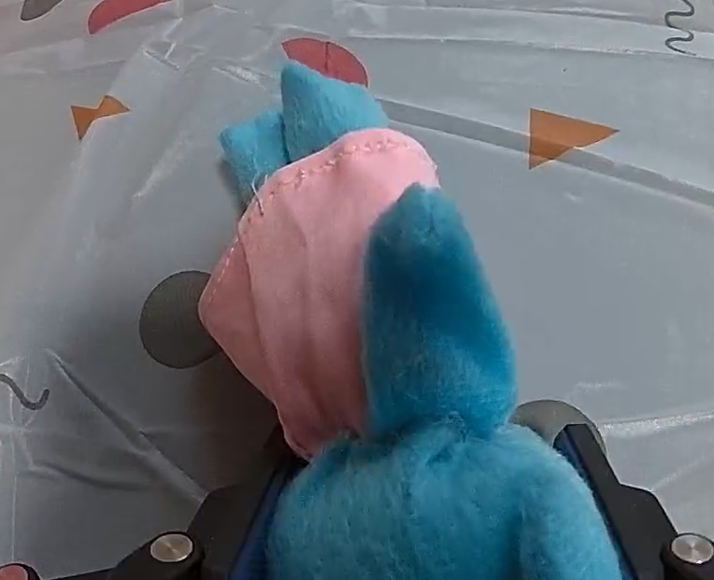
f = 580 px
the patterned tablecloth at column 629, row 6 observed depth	191 mm
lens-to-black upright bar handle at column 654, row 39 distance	No black upright bar handle in view
